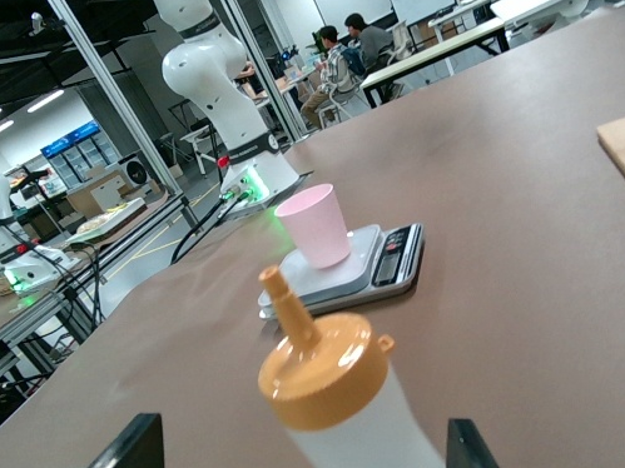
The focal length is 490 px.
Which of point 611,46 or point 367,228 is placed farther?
point 611,46

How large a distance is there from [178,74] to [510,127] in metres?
0.677

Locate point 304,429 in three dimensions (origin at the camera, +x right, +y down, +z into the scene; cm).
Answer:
(-0.3, 7.7, 18.9)

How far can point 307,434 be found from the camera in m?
0.190

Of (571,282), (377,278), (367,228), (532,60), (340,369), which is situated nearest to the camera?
(340,369)

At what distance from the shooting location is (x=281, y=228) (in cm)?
95.2

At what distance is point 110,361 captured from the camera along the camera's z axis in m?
0.742

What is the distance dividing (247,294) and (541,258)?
426mm

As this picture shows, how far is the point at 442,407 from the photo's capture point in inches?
13.99

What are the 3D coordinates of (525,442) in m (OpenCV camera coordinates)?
(0.136, 0.133, 0.295)

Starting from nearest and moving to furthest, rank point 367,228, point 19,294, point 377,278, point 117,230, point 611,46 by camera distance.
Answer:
point 377,278 < point 367,228 < point 611,46 < point 19,294 < point 117,230

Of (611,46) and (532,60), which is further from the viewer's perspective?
(532,60)

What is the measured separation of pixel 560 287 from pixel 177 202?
1.894 m

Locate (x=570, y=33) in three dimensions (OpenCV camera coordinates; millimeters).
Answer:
(757, -590, 1389)

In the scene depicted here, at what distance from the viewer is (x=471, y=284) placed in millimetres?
481

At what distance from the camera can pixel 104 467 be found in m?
0.118

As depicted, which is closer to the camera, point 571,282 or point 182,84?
point 571,282

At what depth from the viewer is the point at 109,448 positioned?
0.127 metres

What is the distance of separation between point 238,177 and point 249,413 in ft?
2.598

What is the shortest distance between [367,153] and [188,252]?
0.485 m

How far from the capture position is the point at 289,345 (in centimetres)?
20.8

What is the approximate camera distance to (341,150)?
134.5cm

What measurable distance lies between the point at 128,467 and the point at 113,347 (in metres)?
0.728
